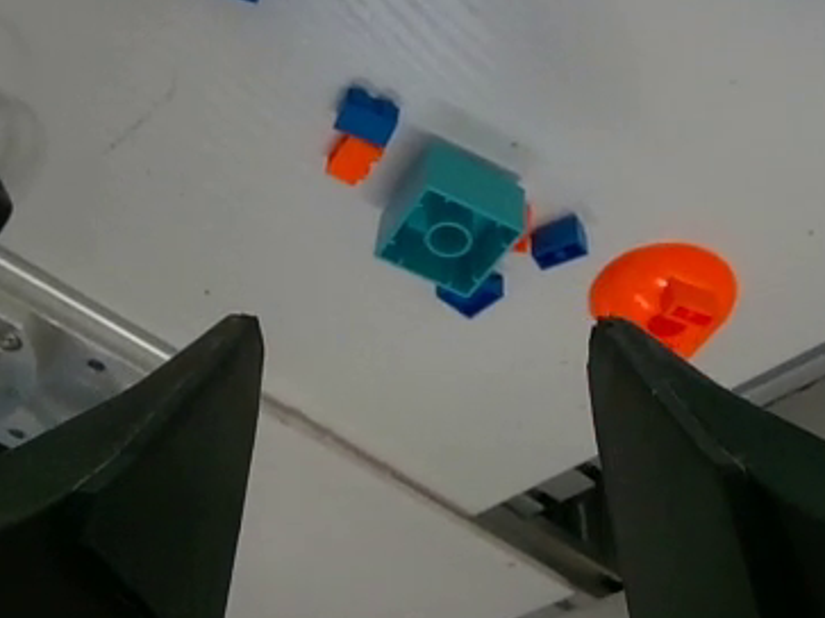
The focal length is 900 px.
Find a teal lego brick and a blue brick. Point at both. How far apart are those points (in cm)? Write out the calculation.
Teal lego brick: pixel (455, 214), depth ≈ 24.6 cm
Blue brick: pixel (364, 114), depth ≈ 24.2 cm
Gap in the image plane ≈ 3.6 cm
Depth gap = 24.6 − 24.2 = 0.4 cm
Distance = √(gap in the image plane² + depth gap²) = √(3.6² + 0.4²) = 3.6 cm
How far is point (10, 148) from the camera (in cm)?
26.4
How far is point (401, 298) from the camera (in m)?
0.30
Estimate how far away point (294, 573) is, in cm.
40.8
